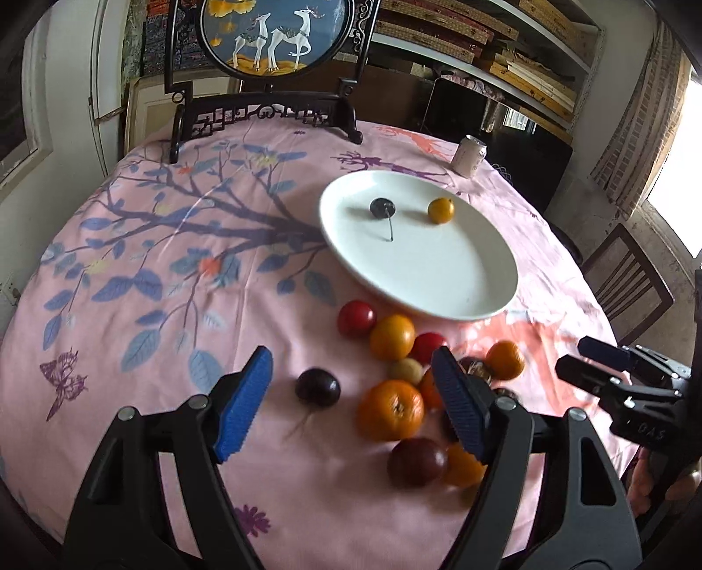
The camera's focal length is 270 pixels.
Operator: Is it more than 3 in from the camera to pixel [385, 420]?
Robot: Yep.
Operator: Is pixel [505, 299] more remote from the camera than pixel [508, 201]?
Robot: Nope.
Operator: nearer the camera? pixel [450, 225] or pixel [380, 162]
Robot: Pixel [450, 225].
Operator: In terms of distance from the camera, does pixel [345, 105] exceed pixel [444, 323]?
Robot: Yep.
